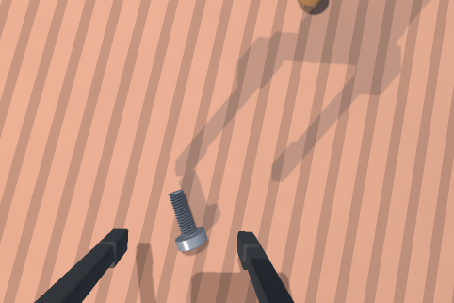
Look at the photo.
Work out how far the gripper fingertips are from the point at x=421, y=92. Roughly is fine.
22 centimeters.
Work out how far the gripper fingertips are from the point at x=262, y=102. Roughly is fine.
12 centimeters.
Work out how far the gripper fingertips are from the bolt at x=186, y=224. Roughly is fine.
3 centimeters.
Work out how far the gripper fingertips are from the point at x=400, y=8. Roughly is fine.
25 centimeters.
